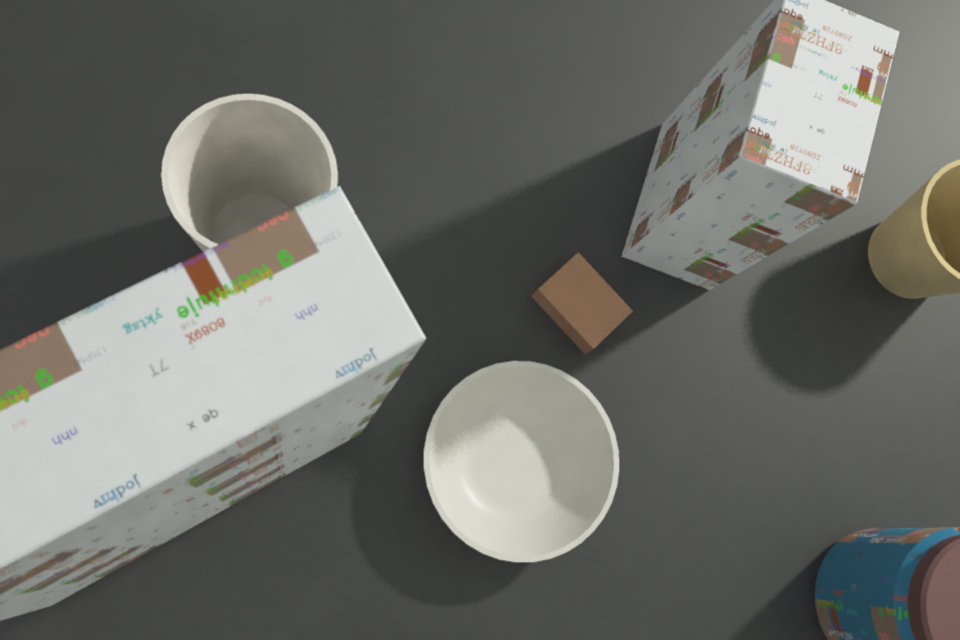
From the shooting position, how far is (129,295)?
0.945 feet

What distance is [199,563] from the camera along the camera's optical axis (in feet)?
1.81

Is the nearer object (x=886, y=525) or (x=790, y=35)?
(x=790, y=35)

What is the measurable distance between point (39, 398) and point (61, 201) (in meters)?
0.33

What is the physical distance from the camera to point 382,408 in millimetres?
587

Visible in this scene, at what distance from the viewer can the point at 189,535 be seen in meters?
0.55

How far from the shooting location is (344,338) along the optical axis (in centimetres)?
29.7

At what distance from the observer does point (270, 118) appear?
511 mm

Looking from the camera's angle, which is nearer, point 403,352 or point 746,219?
point 403,352

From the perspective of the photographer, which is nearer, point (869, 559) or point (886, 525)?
point (869, 559)

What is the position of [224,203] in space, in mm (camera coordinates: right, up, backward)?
(-146, 67, -586)

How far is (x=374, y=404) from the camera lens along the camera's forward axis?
1.421 ft

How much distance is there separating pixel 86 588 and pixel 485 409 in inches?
9.24

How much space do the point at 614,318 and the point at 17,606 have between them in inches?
13.69

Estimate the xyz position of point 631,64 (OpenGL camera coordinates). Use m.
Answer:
(0.098, 0.165, -0.661)

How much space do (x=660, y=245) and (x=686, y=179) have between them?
6.0 centimetres

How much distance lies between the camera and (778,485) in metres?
0.62
